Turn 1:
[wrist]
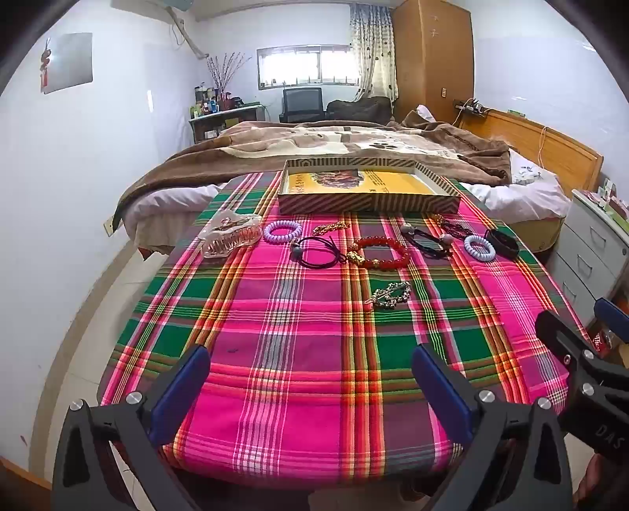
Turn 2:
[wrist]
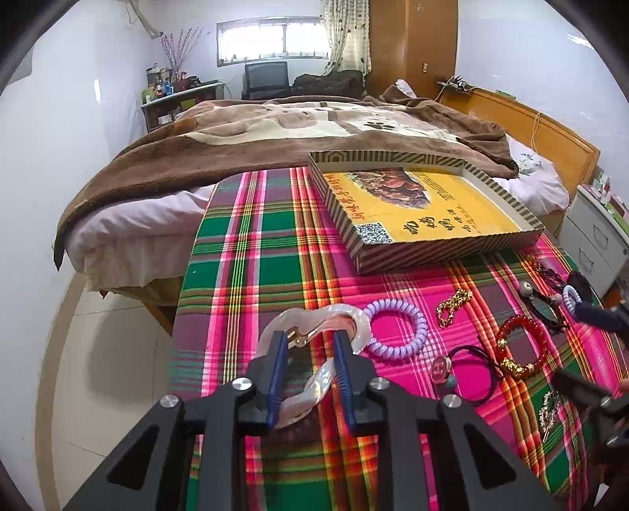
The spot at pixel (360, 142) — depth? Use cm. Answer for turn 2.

~62cm.

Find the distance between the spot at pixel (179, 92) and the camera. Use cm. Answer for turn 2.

~142cm.

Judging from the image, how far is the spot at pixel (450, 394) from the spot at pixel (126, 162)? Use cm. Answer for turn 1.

~185cm.

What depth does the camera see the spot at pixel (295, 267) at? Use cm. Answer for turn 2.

~22cm.

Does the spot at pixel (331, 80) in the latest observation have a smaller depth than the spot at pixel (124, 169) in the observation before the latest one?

Nope.

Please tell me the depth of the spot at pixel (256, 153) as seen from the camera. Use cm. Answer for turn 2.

~52cm.

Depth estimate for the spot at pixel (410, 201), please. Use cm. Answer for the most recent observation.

~30cm.

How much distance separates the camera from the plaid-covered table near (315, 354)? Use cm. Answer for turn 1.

~19cm.

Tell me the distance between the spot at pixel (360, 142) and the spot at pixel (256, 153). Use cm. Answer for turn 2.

~31cm.

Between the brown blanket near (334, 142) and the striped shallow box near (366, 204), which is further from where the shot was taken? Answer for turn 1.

The brown blanket.

